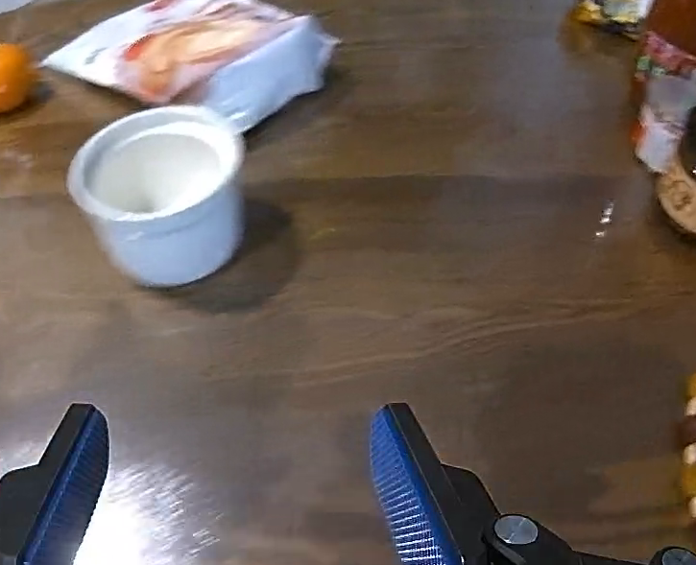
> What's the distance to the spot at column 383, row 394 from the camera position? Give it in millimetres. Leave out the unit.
265
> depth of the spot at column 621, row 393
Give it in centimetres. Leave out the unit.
26.7
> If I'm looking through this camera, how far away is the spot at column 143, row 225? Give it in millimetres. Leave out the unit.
248
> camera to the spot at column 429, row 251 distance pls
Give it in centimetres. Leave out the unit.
32.0
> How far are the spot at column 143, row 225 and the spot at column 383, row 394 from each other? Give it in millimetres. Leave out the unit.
131
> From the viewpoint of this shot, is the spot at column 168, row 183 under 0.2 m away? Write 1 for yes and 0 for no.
0
